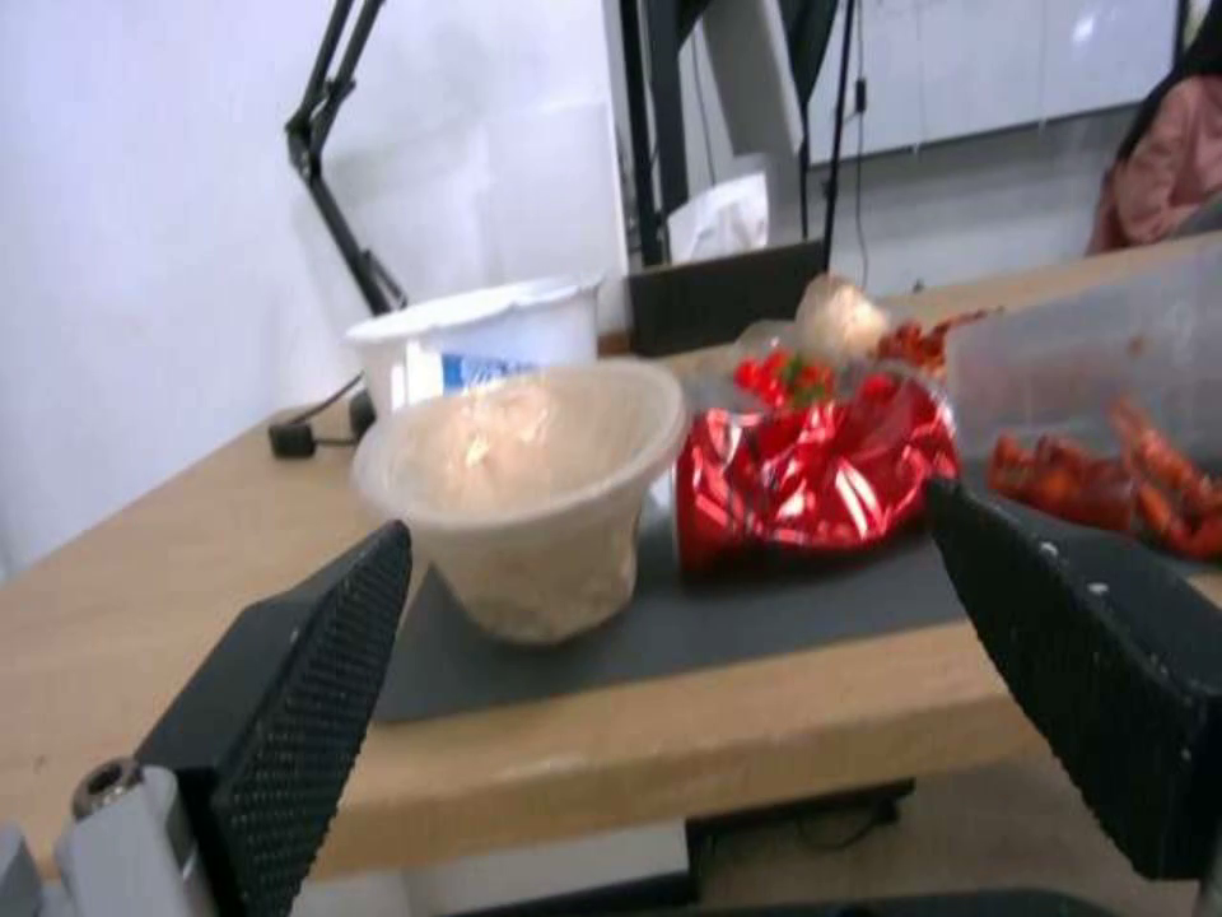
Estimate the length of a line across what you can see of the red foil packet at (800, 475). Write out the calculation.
Physical size: about 12.1 cm
Edges: (676, 504), (953, 441)
Size in the image = sqrt((953 - 676)^2 + (504 - 441)^2) = 284 px
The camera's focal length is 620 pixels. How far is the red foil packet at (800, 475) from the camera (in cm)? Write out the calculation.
Depth = focal length * physical size / size in the image = 620 * 12.1 / 284 = 26.4 cm
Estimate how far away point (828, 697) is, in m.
0.209
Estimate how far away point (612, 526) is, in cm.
22.6
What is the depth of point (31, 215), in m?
0.755
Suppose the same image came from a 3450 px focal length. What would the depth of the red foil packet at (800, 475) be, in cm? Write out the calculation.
Depth = focal length * physical size / size in the image = 3450 * 12.1 / 284 = 147.0 cm
